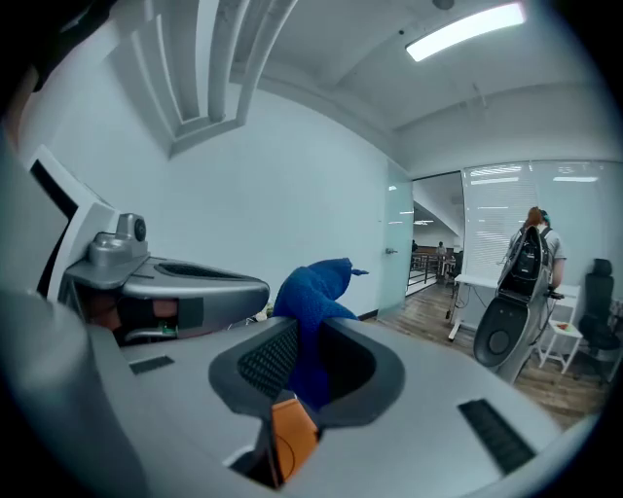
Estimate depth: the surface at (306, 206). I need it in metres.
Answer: 1.31 metres
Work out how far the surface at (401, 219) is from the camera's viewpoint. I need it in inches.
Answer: 85 inches
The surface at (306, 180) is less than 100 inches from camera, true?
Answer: yes
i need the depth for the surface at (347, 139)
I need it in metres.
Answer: 1.56 metres
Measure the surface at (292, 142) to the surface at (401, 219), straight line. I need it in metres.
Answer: 1.98 metres
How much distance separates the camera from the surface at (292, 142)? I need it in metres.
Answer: 1.21 metres
